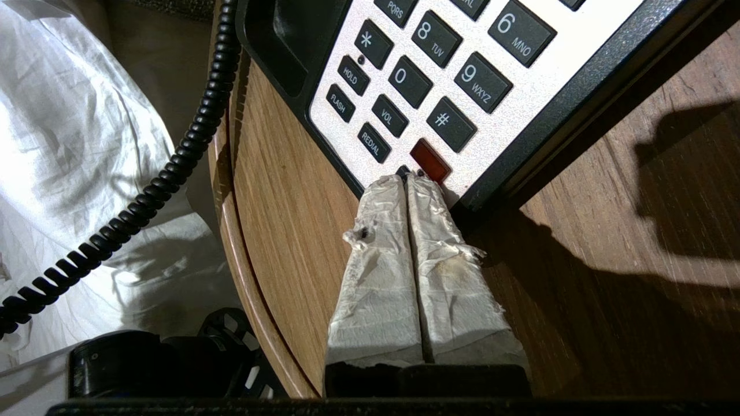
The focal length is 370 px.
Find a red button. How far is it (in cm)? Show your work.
Pixel: (435, 168)
Edges: (415, 145), (444, 178)
Apparent size = √((444 - 415)² + (178 - 145)²) = 44 px
Physical size ≈ 1.4 cm
Distance from the camera = focal length × physical size / apparent size = 370 × 1.4 / 44 = 11.8 cm
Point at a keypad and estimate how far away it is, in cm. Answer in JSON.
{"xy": [373, 44], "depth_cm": 12.4}
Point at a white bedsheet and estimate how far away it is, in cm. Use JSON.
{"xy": [85, 145], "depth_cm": 38.0}
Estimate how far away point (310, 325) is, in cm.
22.7
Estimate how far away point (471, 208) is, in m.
0.113
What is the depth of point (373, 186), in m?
0.112
